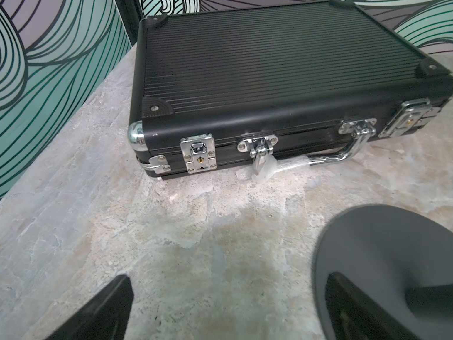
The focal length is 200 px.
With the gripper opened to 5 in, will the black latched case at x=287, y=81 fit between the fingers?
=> no
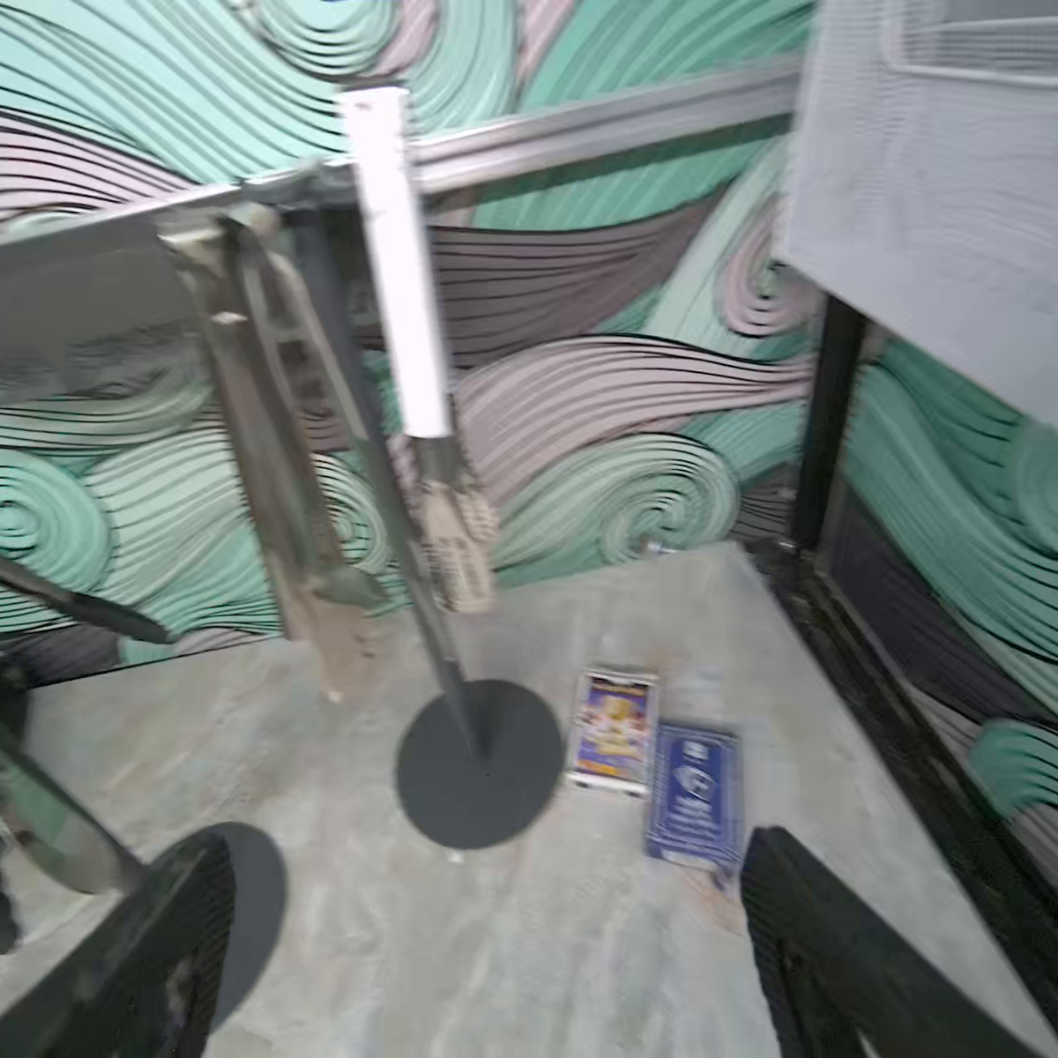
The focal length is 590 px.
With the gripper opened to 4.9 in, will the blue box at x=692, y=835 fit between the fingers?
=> yes
